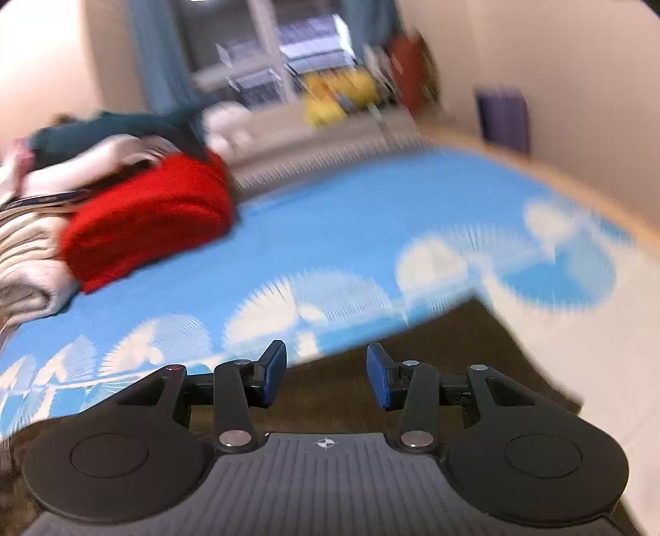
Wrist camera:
<question>Compute the depth of the spot at (356, 356) in camera coordinates. Report lengths in centimeters.</question>
<answer>38.7cm.</answer>
<question>quick check: the spot at (566, 398) or the spot at (433, 160) closer to cam?</question>
<answer>The spot at (566, 398).</answer>
<question>Determine whether the spot at (362, 62) is located at a distance greater than 68cm from the camera. True or false?</question>
<answer>True.</answer>
